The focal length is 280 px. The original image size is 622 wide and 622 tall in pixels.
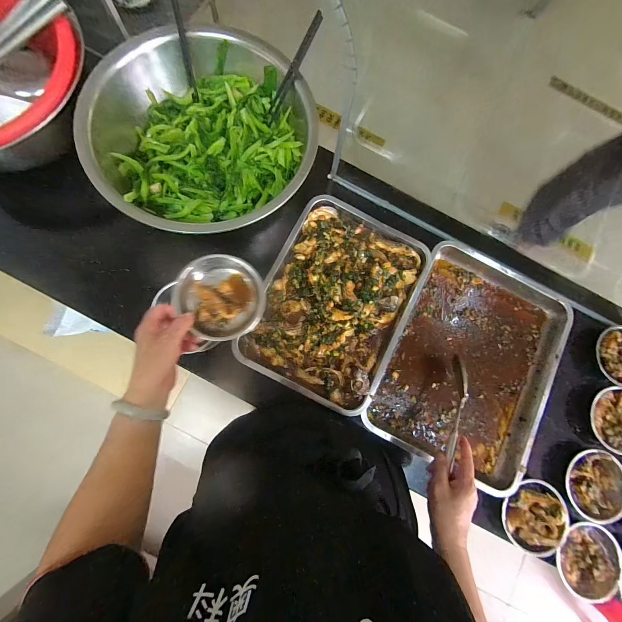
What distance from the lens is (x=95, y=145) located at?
1.678 feet

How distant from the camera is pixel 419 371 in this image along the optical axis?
602 mm

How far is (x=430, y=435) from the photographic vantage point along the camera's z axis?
0.577 metres

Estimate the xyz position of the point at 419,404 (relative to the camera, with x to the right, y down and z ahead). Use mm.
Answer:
(234, 200, 593)

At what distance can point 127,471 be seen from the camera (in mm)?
337

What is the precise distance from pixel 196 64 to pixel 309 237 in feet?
1.439

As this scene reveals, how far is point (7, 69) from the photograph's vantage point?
558 mm

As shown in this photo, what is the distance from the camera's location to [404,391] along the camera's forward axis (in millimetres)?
595

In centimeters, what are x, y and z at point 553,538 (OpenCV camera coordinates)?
(48.8, 45.9, 55.7)

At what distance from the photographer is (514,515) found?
0.556 meters

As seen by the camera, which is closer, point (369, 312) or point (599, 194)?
point (369, 312)

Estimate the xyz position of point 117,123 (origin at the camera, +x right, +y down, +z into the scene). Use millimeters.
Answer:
(-384, -371, 548)

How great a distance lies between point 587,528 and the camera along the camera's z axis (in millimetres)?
573

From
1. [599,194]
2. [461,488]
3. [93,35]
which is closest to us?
[461,488]

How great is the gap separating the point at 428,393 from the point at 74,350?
175.4 centimetres

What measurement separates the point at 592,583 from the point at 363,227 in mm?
861

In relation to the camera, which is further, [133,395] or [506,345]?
[506,345]

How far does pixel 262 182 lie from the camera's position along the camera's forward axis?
0.583 metres

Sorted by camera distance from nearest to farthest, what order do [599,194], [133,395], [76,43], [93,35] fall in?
[133,395] < [76,43] < [93,35] < [599,194]

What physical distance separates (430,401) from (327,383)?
0.238m

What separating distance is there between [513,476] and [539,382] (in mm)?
205

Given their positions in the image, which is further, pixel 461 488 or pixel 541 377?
pixel 541 377

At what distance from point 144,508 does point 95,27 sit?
4.741ft
